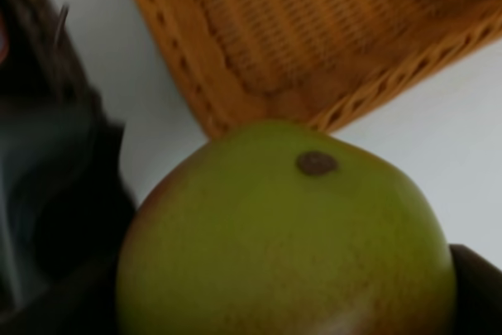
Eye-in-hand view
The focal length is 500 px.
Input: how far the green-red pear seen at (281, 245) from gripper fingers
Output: Around 4.1 cm
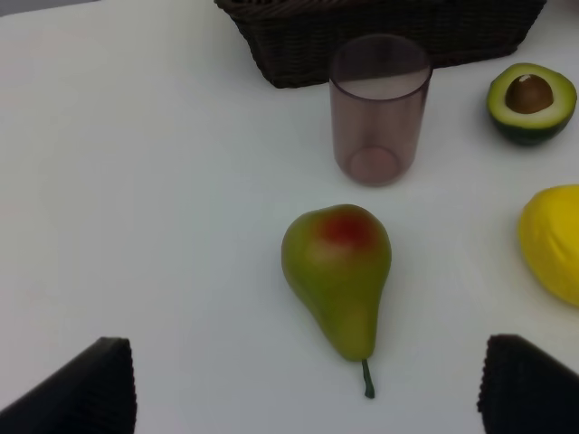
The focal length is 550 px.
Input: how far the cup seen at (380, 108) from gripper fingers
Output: Around 25.7 cm
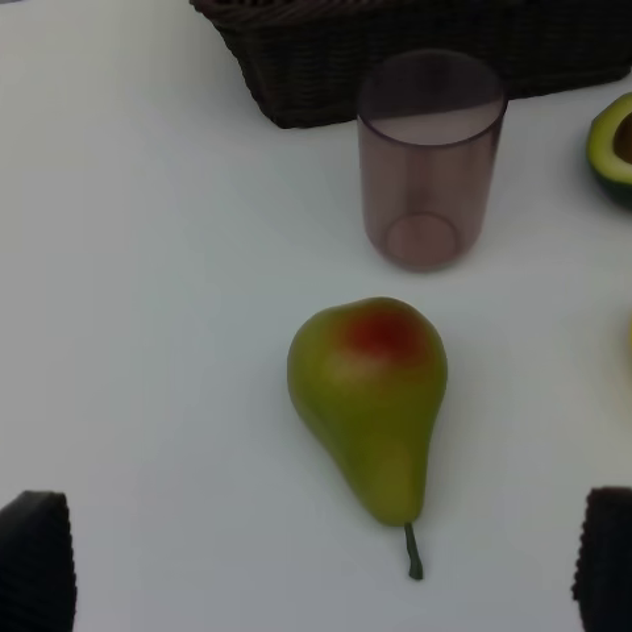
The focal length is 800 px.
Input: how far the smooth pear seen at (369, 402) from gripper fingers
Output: Around 21.1 cm
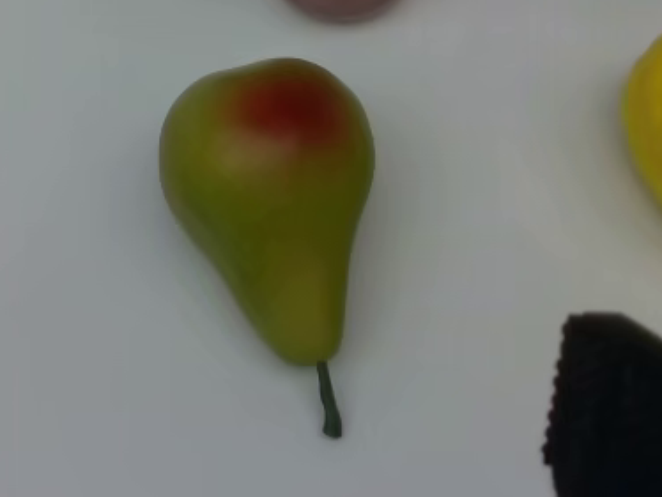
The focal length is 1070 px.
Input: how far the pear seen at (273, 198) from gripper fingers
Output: Around 21.1 cm
